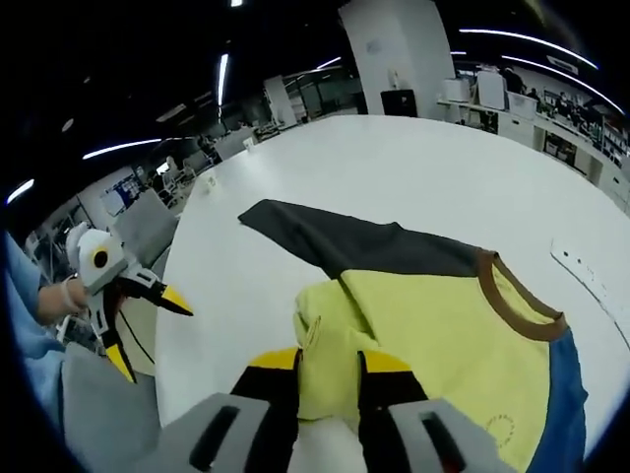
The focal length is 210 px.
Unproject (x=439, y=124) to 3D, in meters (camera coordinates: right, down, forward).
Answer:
(0.461, -0.523, 0.638)

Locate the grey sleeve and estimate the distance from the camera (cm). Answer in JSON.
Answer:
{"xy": [335, 236], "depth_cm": 29.0}

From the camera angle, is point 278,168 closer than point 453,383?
No

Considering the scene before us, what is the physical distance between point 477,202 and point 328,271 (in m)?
0.268

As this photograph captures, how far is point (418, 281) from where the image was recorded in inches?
7.76

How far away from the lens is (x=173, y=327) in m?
0.254

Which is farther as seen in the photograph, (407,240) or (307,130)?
(307,130)

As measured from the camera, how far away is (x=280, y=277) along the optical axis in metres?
0.266

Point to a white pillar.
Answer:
(394, 49)

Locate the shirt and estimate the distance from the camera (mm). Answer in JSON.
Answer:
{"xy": [443, 335], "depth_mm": 147}

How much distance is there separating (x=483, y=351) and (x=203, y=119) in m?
6.220

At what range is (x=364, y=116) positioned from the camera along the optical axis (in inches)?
39.51

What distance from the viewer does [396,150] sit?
49.6cm

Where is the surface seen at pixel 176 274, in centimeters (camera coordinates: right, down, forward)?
(-32.2, 4.7, 36.1)

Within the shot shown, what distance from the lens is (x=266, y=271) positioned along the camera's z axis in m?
0.284

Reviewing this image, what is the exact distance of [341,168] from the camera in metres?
0.488

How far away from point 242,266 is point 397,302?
0.235 meters

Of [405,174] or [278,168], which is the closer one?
[405,174]

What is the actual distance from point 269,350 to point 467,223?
0.301 metres

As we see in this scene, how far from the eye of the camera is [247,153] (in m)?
1.106
